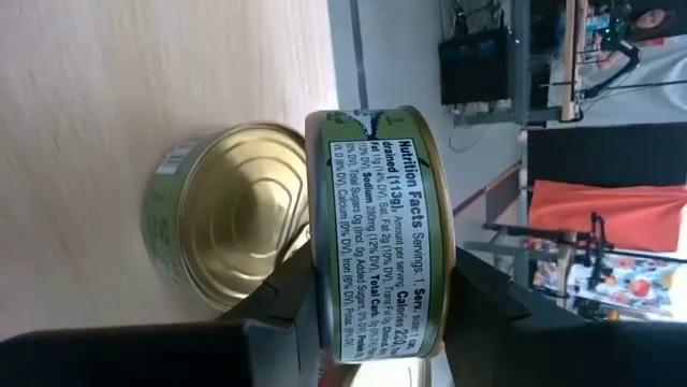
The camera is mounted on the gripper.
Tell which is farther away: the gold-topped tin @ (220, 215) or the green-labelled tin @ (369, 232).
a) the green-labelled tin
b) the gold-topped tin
b) the gold-topped tin
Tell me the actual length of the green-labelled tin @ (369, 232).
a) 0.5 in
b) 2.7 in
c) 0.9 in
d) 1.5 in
b) 2.7 in
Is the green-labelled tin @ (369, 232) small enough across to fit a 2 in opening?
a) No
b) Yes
b) Yes
